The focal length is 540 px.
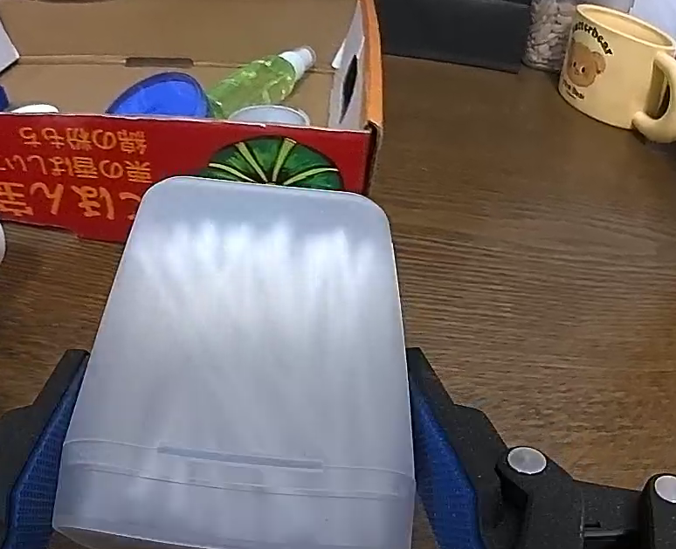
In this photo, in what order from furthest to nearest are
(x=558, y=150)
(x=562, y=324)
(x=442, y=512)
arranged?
(x=558, y=150), (x=562, y=324), (x=442, y=512)

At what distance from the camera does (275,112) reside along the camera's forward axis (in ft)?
0.948

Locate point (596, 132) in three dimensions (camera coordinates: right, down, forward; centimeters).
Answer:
(20.3, -10.2, 37.1)

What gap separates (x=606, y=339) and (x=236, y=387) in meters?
0.189

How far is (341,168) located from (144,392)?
0.130 meters

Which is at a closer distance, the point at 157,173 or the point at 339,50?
the point at 157,173

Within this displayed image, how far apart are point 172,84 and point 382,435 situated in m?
0.247

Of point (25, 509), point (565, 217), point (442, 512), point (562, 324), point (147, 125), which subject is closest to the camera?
point (25, 509)

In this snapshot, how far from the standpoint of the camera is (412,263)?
24.6 cm

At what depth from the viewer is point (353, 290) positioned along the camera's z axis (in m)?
0.111

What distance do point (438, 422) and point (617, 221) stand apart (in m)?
0.250

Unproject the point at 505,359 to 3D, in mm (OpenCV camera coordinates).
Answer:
(68, 35, 209)

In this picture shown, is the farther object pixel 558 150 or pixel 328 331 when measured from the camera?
pixel 558 150

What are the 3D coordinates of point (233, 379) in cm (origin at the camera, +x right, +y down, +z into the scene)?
(-1.8, 1.9, 9.4)

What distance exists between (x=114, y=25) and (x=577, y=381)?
0.403 m

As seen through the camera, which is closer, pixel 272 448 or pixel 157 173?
pixel 272 448

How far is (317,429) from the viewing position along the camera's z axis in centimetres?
9.1

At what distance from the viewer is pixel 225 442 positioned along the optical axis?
0.284 ft

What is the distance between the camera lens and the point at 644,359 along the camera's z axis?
21.2cm

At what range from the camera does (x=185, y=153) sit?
0.640 feet

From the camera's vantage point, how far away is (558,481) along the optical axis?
7.7cm

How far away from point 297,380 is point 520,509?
46mm

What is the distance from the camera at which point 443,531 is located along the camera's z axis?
85 millimetres
